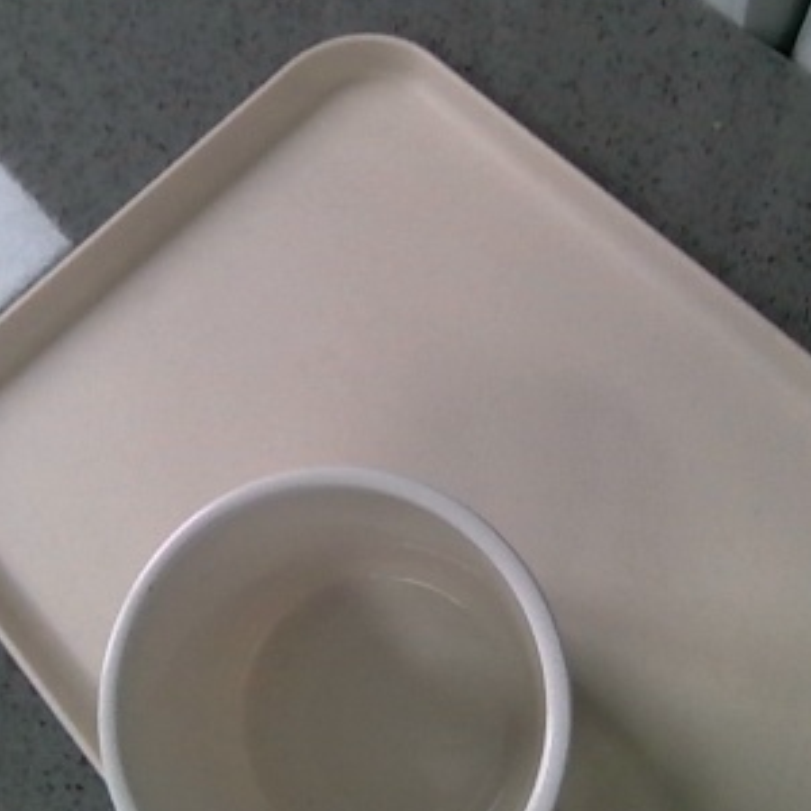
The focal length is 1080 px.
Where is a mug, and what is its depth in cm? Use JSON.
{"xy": [333, 706], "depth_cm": 29.8}
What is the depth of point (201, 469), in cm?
32.9
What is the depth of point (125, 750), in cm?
22.0
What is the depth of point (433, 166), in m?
0.352
